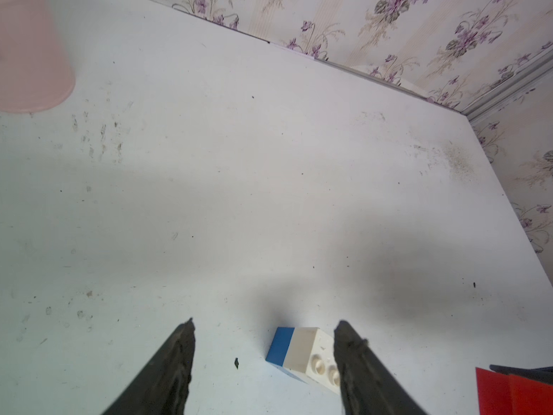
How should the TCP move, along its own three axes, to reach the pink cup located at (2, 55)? Left 212 mm; up 98 mm; forward 158 mm.
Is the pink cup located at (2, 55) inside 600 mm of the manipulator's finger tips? Yes.
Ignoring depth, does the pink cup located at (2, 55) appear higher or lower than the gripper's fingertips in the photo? Higher.
